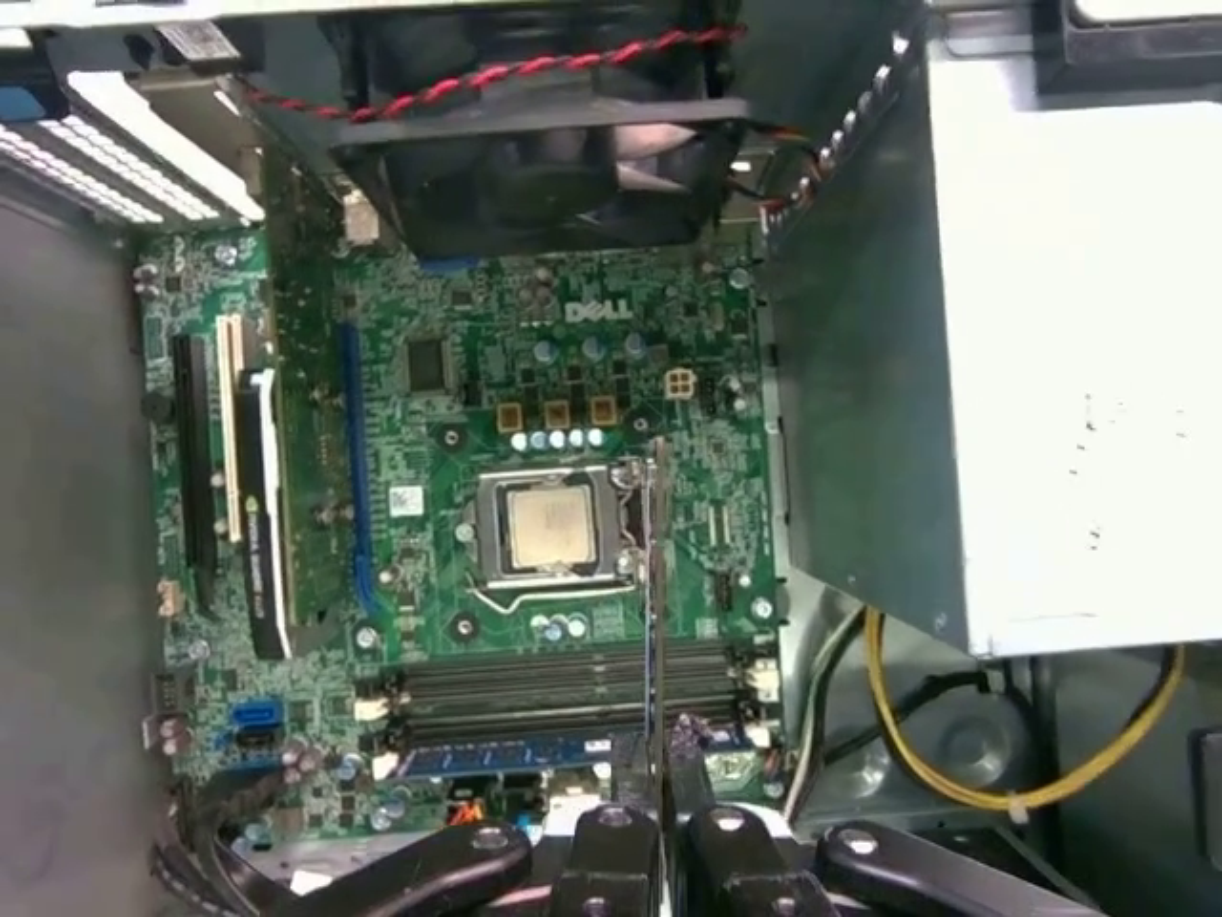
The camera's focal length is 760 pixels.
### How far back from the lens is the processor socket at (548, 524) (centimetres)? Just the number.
29.6

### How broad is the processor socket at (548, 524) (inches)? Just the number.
2.2

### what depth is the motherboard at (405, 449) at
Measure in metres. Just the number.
0.301

